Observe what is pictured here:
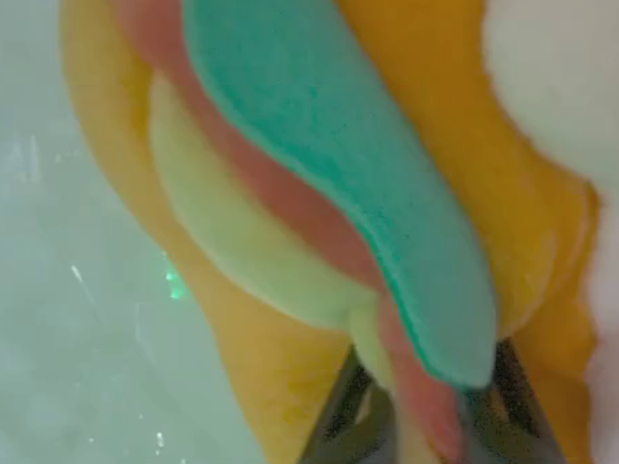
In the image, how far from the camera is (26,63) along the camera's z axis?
137 mm

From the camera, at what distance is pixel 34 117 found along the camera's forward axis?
0.461 feet

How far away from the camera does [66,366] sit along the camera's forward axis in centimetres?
15.6

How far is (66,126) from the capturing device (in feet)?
0.463

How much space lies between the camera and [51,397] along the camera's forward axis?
158 mm

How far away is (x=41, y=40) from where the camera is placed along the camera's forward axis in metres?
0.136

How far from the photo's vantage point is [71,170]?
0.143 m

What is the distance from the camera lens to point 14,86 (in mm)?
139
